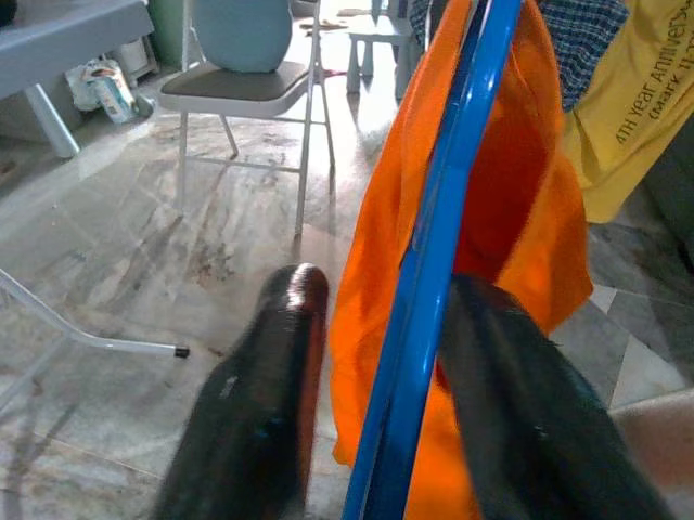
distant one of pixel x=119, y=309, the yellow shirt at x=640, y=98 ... pixel x=119, y=309
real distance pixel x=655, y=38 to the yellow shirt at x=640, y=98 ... 10cm
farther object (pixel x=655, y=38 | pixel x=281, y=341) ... pixel x=655, y=38
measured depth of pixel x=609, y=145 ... 92cm
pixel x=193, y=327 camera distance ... 109cm
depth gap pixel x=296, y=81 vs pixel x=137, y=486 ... 39cm
